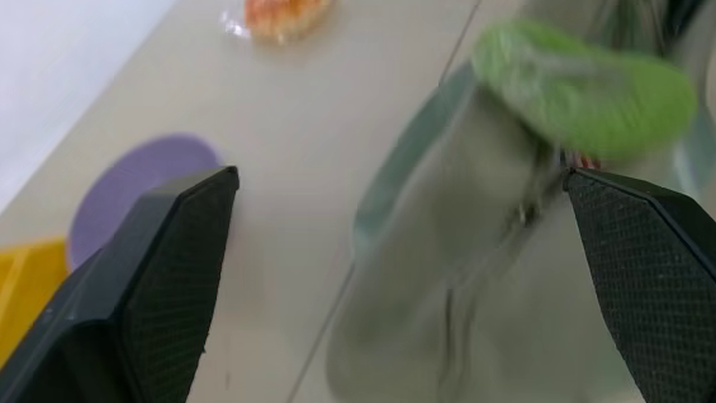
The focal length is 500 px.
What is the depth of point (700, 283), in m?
0.064
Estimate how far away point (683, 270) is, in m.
0.067
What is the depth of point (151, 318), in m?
0.064
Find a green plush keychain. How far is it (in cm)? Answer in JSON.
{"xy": [601, 103], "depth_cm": 15.1}
